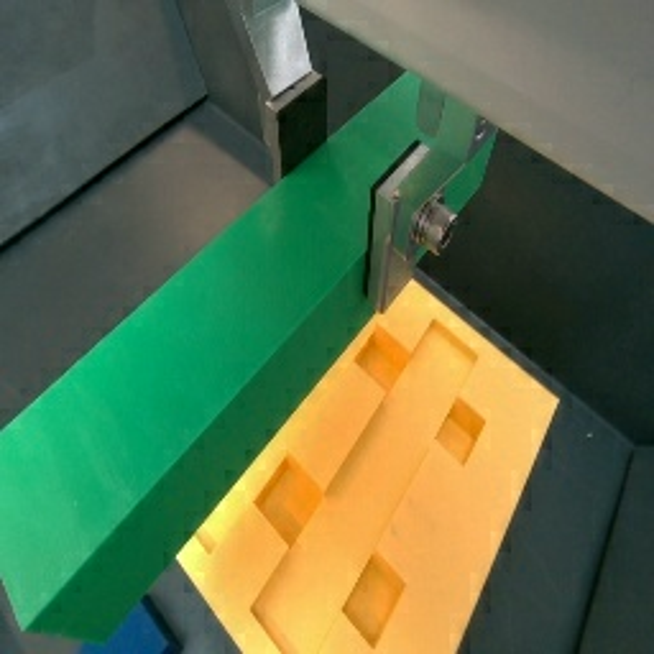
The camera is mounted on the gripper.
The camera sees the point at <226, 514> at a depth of 25.3 cm.
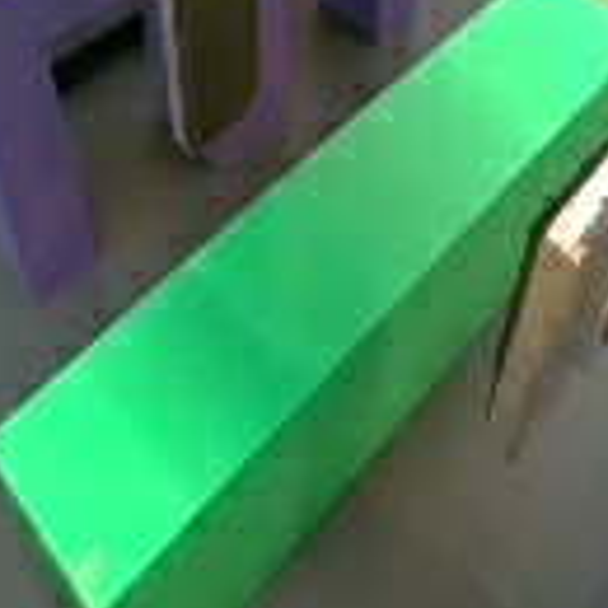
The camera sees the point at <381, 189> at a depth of 16.5 cm.
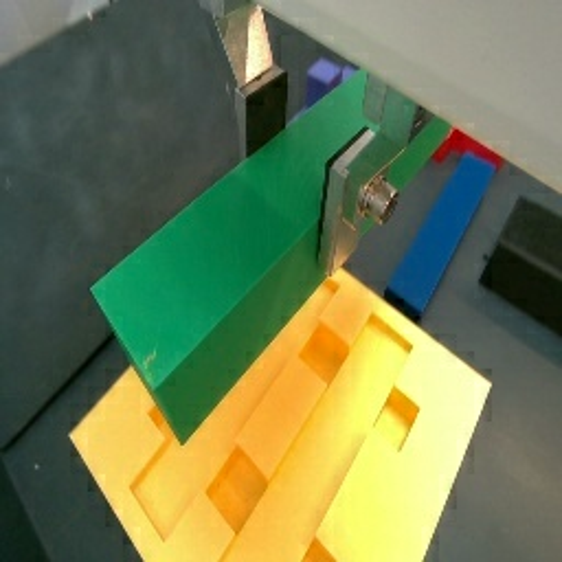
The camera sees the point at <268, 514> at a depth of 23.5 cm.
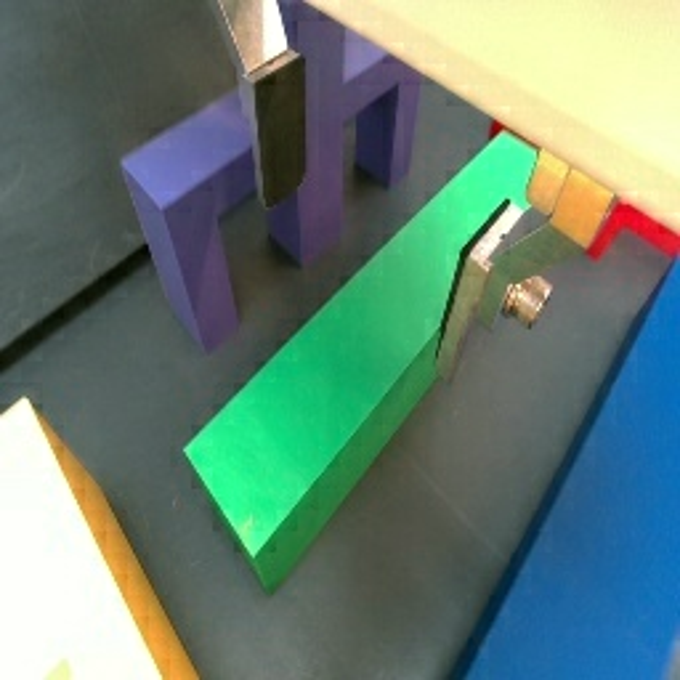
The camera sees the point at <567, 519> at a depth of 12.4 cm.
